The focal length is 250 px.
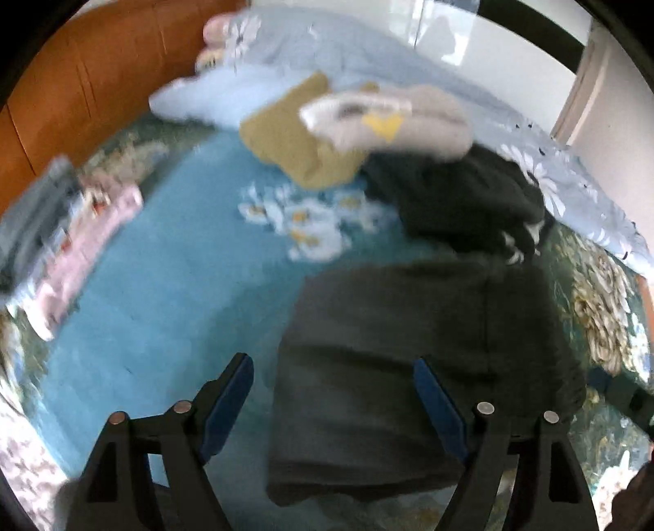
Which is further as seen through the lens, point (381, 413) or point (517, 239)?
point (517, 239)

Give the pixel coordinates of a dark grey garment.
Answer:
(409, 368)

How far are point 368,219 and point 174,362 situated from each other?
0.30m

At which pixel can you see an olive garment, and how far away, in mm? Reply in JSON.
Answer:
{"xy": [286, 139], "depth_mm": 323}

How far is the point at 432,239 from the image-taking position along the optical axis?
32.2 cm

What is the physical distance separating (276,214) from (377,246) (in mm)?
146

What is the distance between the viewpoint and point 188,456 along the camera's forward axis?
46 mm

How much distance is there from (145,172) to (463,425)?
0.62 m

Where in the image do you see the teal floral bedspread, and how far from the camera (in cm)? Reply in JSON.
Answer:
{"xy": [164, 306], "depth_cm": 25.6}

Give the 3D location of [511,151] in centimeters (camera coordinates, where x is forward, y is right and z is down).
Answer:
(43.2, 44.3, -33.3)

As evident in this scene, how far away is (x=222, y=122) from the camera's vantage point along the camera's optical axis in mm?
460

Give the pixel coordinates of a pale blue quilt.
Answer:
(327, 53)

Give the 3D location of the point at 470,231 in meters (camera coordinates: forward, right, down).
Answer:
(0.284, 0.180, -0.071)

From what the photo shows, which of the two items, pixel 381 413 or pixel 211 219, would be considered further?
pixel 211 219

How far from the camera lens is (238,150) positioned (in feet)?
1.39

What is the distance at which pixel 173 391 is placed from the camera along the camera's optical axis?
0.685 ft

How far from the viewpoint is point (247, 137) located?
323 mm

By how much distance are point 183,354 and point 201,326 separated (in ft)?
0.12

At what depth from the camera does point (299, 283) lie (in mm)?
283

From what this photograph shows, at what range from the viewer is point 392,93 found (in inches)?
12.11

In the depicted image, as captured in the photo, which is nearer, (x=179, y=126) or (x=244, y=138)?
(x=244, y=138)
